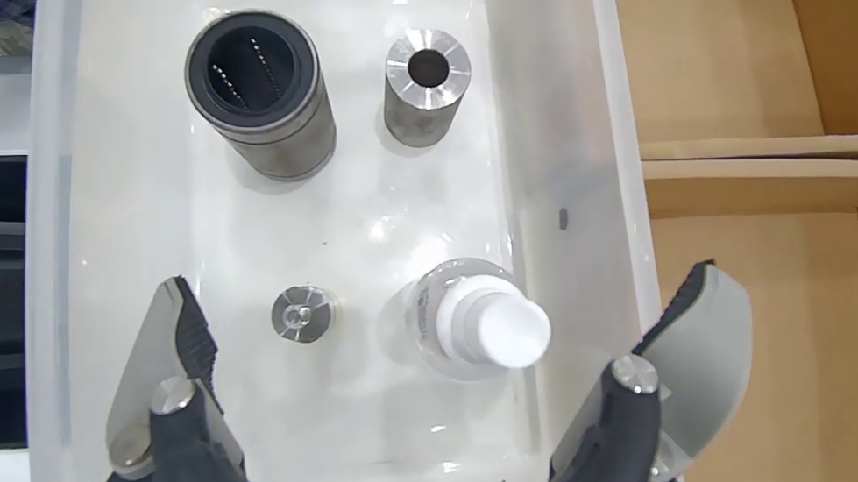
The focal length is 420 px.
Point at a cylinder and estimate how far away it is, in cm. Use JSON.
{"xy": [255, 79], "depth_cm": 18.5}
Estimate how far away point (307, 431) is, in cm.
21.4
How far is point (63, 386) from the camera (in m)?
0.122
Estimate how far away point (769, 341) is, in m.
0.236
